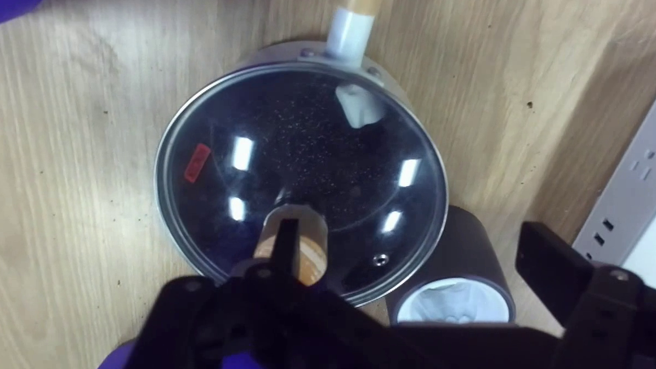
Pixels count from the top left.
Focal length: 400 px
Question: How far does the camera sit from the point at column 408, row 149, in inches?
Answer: 8.8 in

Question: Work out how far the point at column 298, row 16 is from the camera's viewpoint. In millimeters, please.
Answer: 268 mm

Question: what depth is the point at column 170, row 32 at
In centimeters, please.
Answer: 27.8 cm

